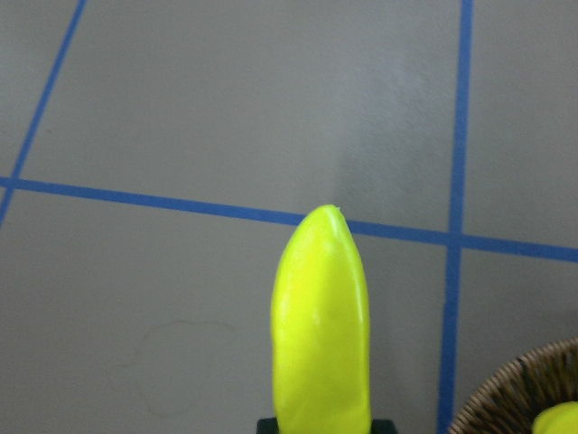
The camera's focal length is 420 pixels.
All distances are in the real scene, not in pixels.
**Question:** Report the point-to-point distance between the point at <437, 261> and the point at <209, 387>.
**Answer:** Approximately 19.5 cm.

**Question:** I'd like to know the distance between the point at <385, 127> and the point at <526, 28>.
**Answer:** Approximately 14.9 cm.

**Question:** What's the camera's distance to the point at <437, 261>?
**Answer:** Approximately 31.0 cm.

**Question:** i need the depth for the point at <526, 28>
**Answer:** Approximately 35.3 cm.

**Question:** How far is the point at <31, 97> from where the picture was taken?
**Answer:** Approximately 43.4 cm.

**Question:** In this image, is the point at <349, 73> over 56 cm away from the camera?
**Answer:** No.

